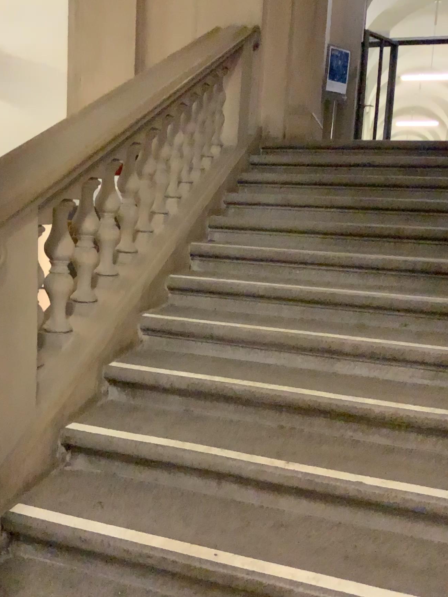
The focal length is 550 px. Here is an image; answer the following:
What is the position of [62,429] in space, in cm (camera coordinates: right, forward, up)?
(-59, 202, -48)

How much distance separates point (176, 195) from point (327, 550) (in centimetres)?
221

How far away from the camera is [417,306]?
254cm

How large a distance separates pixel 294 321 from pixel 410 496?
1.02 metres

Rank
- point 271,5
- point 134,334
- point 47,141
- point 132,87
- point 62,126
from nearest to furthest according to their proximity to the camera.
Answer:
point 47,141 < point 62,126 < point 134,334 < point 132,87 < point 271,5

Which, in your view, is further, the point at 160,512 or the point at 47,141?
the point at 47,141

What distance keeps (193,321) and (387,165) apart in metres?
2.13

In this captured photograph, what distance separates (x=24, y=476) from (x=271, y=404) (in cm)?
93

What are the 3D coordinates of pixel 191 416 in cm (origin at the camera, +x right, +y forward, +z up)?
(-13, 218, -47)

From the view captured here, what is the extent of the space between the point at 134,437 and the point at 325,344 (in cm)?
93

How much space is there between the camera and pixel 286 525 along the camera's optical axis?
174 cm

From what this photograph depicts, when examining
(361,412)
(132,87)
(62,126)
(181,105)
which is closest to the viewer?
(361,412)

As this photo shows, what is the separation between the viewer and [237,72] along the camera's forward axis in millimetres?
4172

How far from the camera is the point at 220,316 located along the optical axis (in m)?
2.63

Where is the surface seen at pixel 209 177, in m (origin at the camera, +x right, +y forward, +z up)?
(-0.10, 3.70, 0.82)

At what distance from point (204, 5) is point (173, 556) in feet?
13.8

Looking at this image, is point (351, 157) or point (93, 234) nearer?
point (93, 234)

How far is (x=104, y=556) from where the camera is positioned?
170 cm

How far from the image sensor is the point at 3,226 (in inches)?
67.3

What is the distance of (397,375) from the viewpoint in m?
2.24

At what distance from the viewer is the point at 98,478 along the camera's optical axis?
197 centimetres

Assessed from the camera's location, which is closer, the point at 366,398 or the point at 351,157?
the point at 366,398

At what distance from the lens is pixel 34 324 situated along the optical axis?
187cm
